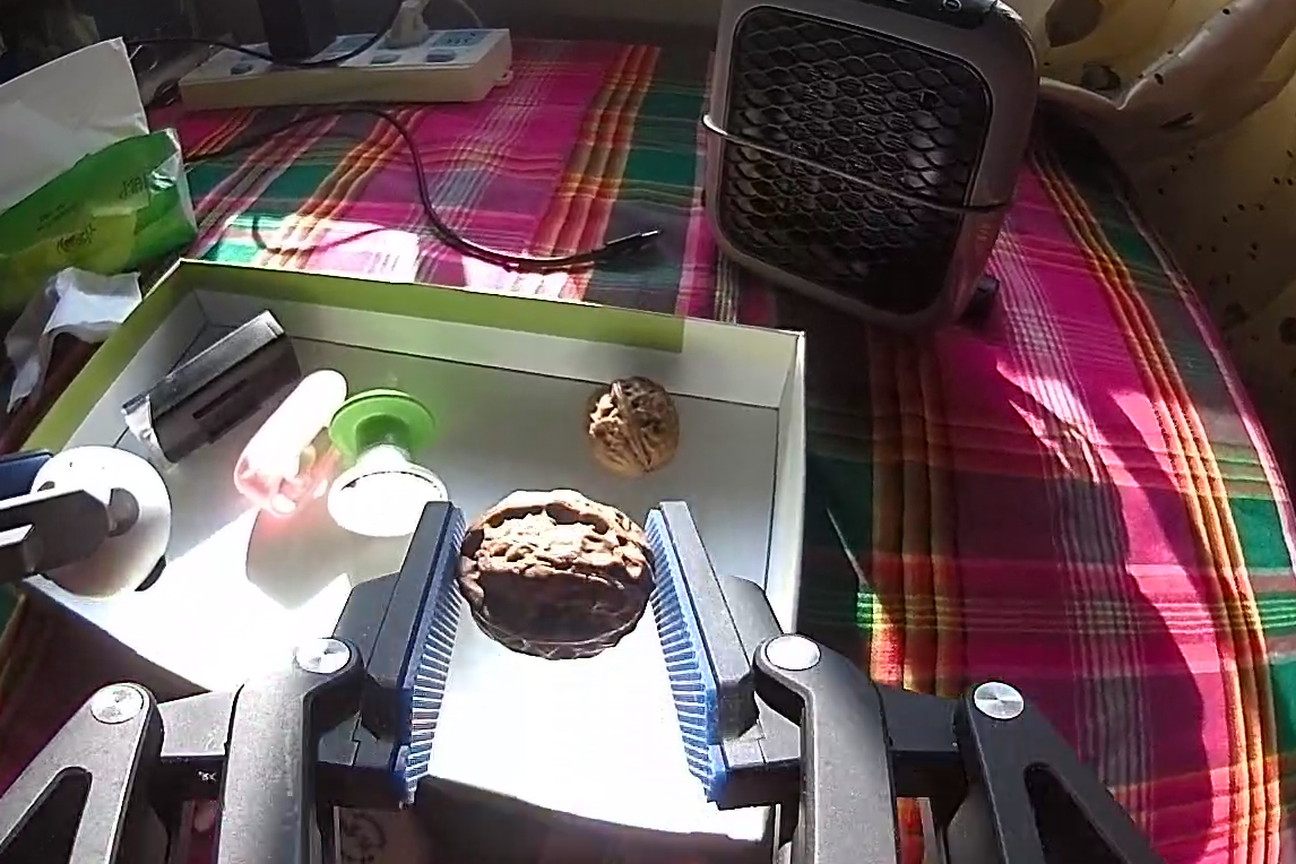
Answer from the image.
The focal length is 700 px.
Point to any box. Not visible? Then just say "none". (441, 319)
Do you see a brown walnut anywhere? yes
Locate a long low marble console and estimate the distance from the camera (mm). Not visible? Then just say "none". none
